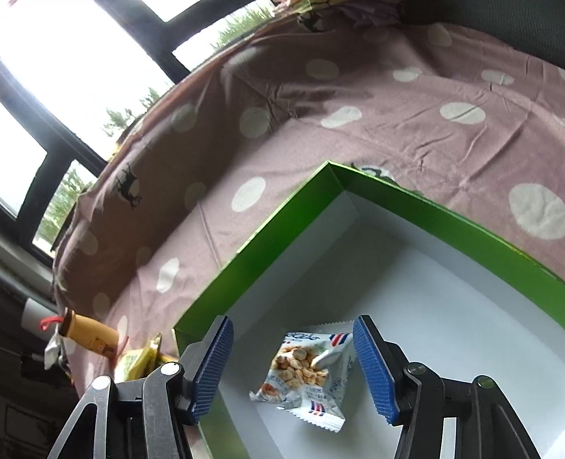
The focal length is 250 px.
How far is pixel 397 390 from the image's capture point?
0.199 feet

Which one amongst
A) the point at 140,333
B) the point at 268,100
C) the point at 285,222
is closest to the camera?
the point at 285,222

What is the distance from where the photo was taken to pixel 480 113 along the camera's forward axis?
0.760 ft

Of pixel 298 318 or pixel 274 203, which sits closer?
pixel 298 318

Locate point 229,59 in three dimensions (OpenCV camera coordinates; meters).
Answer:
(-0.126, -0.395, 0.476)

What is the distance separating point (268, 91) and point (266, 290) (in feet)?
1.35

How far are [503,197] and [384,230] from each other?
12.3 cm

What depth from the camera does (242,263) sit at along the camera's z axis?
0.20 metres

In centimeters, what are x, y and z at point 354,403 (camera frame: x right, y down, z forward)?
(5.0, 12.1, 13.9)

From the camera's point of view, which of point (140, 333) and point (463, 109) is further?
point (140, 333)

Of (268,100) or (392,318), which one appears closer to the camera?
(392,318)

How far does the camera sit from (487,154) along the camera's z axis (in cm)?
19.3

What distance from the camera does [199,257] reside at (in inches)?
14.54

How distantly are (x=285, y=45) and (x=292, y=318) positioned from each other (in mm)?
546

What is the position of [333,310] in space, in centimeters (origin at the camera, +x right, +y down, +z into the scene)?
(4.2, 6.7, 19.6)

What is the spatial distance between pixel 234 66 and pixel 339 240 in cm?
47.1

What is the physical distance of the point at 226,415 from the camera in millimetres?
147

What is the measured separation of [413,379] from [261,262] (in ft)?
0.53

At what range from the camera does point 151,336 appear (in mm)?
336

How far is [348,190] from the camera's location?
21.3cm

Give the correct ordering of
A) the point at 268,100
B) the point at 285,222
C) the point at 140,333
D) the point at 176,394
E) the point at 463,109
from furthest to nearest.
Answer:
the point at 268,100 > the point at 140,333 > the point at 463,109 > the point at 285,222 > the point at 176,394

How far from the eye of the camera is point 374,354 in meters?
0.08

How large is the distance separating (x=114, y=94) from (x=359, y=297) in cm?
134.7
